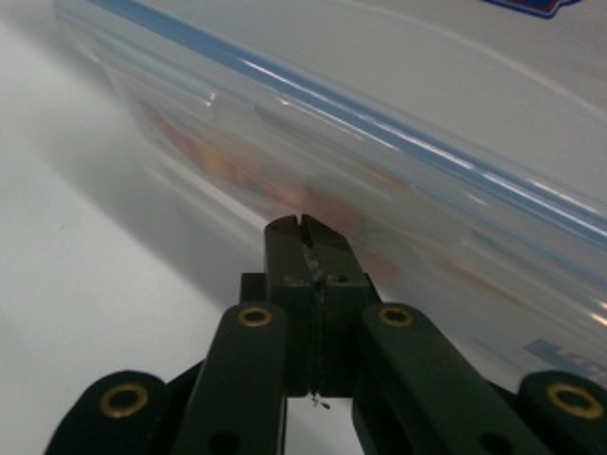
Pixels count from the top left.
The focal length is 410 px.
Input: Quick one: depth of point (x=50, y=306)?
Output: 13.9 centimetres
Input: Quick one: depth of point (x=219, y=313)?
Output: 13.9 centimetres
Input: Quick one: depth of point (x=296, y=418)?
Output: 12.5 centimetres
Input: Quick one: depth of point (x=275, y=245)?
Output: 9.5 centimetres
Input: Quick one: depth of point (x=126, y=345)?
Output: 13.4 centimetres
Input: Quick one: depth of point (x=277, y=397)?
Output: 5.5 centimetres
